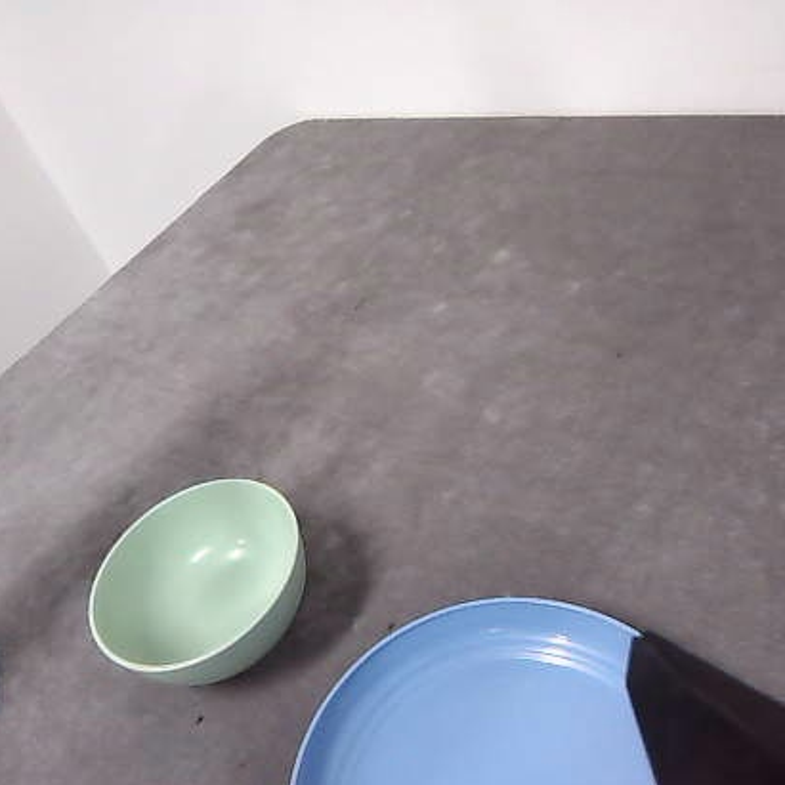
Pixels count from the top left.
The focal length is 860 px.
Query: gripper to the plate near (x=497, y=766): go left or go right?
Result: Right
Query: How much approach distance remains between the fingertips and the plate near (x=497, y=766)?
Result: 222 mm
